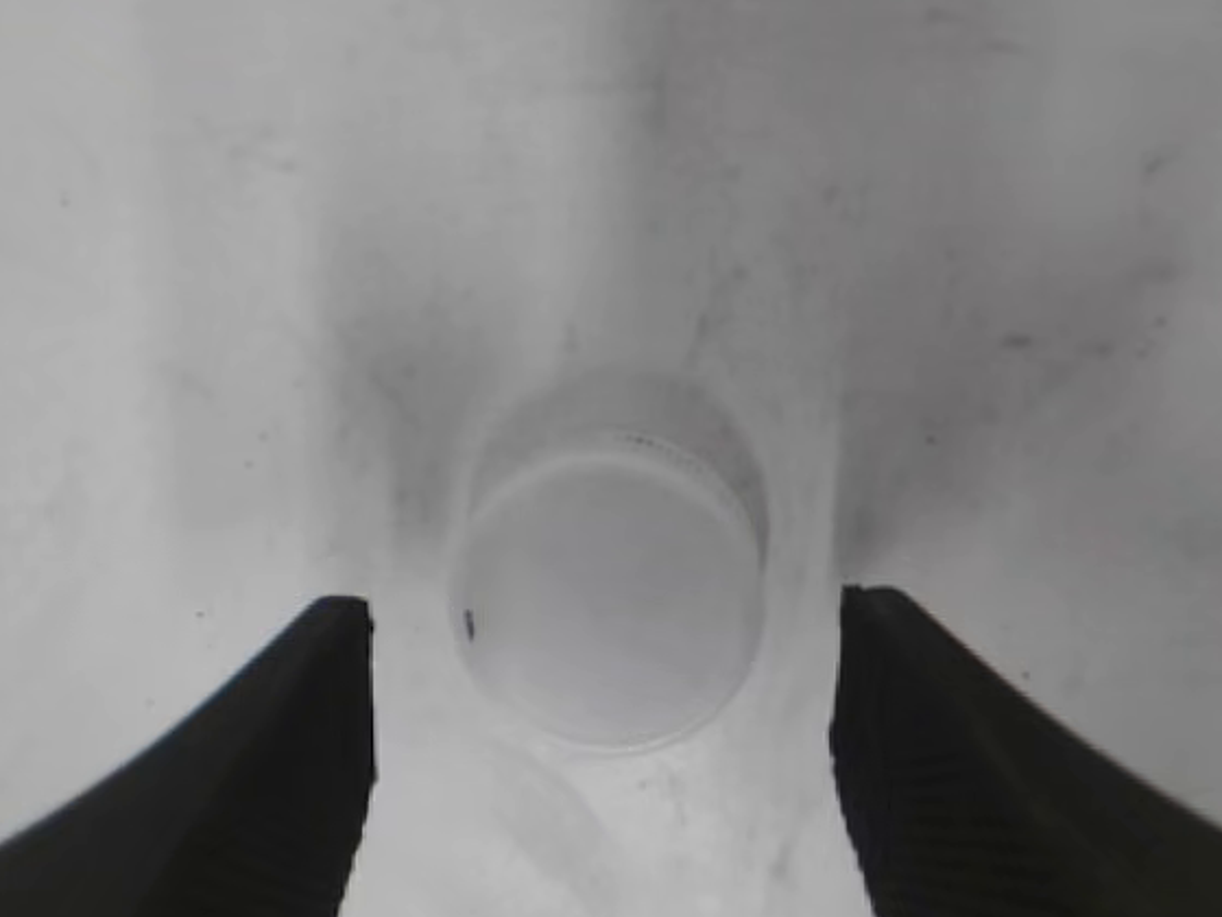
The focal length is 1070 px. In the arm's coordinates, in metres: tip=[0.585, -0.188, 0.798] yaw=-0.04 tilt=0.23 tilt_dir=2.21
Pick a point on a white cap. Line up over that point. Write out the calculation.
White cap: pixel (605, 599)
Spot straight below the gripper: (624, 607)
Offset right in the image ≈ -0.002 m
Offset up in the image ≈ 0.001 m
Image right, in the arm's axes = (cos(yaw), sin(yaw)) = (cos(-0.04), sin(-0.04)) = (0.999, -0.040)
Image up, in the arm's axes = (-sin(yaw), cos(yaw)) = (0.040, 0.999)
Move = offset right × image right + offset up × image up = -0.002 × (0.999, -0.040) + 0.001 × (0.040, 0.999) = (-0.002, 0.001) m
Goal = tip + move = (0.585, -0.188) + (-0.002, 0.001) = (0.583, -0.187) m
Distance to move = √((-0.002)² + 0.001²) = 0.002 m
Lined up to begin with (within 0.02 m)? 0.002 < 0.02, so yes
